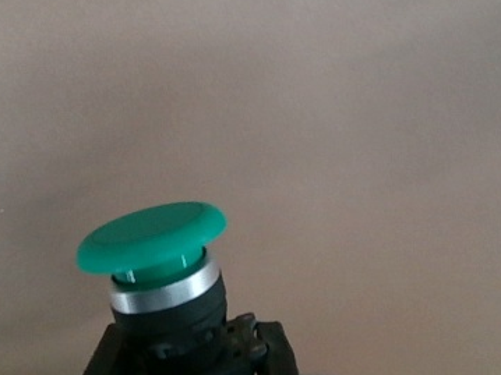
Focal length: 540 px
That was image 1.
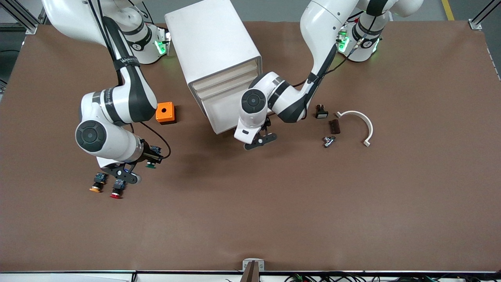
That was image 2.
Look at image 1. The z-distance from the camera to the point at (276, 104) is 30.2cm.
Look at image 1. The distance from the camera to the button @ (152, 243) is 13.0cm.
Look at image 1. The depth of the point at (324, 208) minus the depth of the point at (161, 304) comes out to 19.5cm.
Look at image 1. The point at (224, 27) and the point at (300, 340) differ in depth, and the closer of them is the point at (224, 27).
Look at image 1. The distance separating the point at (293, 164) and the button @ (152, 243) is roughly 19.1cm.
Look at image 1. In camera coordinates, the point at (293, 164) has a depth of 31.4cm.
